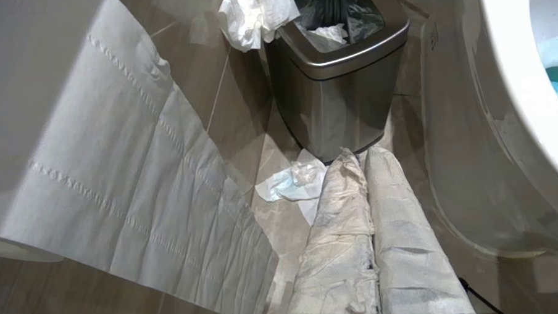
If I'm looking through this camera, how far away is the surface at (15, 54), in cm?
Seen from the camera, the surface at (15, 54) lies at a depth of 15.8 centimeters.
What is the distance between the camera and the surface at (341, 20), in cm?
Looking through the camera, the surface at (341, 20) is about 73.5 centimeters away.
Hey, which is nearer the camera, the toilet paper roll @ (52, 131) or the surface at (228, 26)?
Looking at the toilet paper roll @ (52, 131) and the surface at (228, 26), the camera sits closer to the toilet paper roll @ (52, 131).
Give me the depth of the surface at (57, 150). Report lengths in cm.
In this image, the depth of the surface at (57, 150) is roughly 15.7 centimeters.
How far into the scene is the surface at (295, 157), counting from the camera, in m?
The surface at (295, 157) has a depth from the camera of 0.854 meters.
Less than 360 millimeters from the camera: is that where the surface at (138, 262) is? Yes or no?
yes
